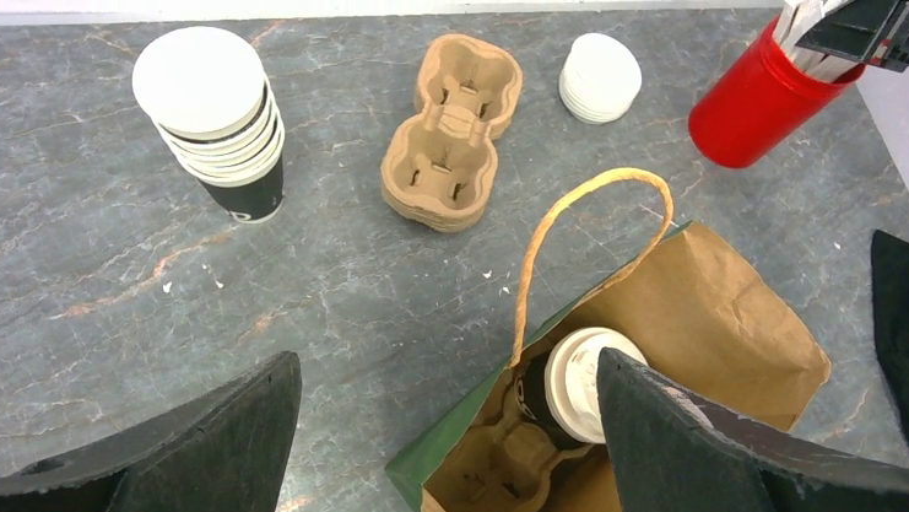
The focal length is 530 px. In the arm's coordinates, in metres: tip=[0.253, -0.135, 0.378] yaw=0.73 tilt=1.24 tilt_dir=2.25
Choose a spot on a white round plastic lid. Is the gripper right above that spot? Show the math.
White round plastic lid: pixel (198, 76)
Going straight down, the gripper lands at: (385, 454)
Error right in the image ≈ -0.151 m
Error up in the image ≈ 0.242 m
Image right, in the arm's axes = (cos(yaw), sin(yaw)) = (cos(0.73), sin(0.73)) = (0.745, 0.667)
Image up, in the arm's axes = (-sin(yaw), cos(yaw)) = (-0.667, 0.745)
Move = error right · image right + error up · image up = -0.151 · (0.745, 0.667) + 0.242 · (-0.667, 0.745) = (-0.274, 0.080) m
Goal = tip + move = (0.253, -0.135) + (-0.274, 0.080) = (-0.021, -0.055) m
Length of the move = √((-0.274)² + 0.080²) = 0.285 m
Lined up (within 0.02 m)? 0.285 ≥ 0.02, so no
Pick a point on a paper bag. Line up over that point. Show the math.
Paper bag: pixel (718, 332)
Going straight down, the gripper lands at: (385, 454)
Error right in the image ≈ 0.196 m
Error up in the image ≈ 0.060 m
Image right, in the arm's axes = (cos(yaw), sin(yaw)) = (cos(0.73), sin(0.73)) = (0.745, 0.667)
Image up, in the arm's axes = (-sin(yaw), cos(yaw)) = (-0.667, 0.745)
Move = error right · image right + error up · image up = 0.196 · (0.745, 0.667) + 0.060 · (-0.667, 0.745) = (0.106, 0.175) m
Goal = tip + move = (0.253, -0.135) + (0.106, 0.175) = (0.359, 0.040) m
Length of the move = √(0.106² + 0.175²) = 0.205 m
Lined up to begin with (within 0.02 m)? 0.205 ≥ 0.02, so no
